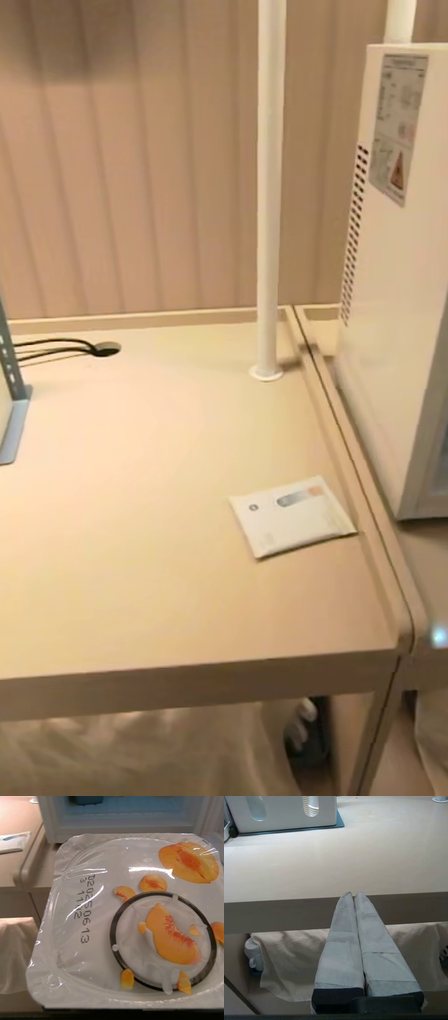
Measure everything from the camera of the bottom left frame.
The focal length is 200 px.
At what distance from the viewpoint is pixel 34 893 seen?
417mm

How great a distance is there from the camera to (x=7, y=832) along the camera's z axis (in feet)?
1.833

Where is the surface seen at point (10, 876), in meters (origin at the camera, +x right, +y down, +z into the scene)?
(-0.212, -0.066, 0.421)

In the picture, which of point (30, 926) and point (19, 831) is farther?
point (30, 926)

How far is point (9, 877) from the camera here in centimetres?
42.0

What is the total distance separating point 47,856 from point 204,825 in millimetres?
351

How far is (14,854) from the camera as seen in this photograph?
480mm

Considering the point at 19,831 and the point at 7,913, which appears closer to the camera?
the point at 7,913

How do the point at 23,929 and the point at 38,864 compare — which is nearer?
the point at 38,864

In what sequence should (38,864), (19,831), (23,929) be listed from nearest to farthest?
(38,864) < (19,831) < (23,929)

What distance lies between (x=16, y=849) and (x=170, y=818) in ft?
1.248

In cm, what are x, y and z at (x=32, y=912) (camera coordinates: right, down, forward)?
(-18.5, 1.0, 47.0)

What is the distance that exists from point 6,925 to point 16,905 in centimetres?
29.2

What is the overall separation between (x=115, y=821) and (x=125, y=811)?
2.45 inches

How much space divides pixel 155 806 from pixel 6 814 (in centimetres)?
47.4

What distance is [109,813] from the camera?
0.517 m

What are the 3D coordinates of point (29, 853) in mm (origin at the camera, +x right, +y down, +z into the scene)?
(-180, -120, 442)

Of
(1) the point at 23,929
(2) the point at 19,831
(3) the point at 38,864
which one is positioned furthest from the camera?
(1) the point at 23,929

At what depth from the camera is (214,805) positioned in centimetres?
37.9

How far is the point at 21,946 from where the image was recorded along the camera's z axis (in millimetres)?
706

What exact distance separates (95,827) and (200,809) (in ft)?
0.742

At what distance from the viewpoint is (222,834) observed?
395mm

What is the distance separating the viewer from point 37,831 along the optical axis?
0.511 metres
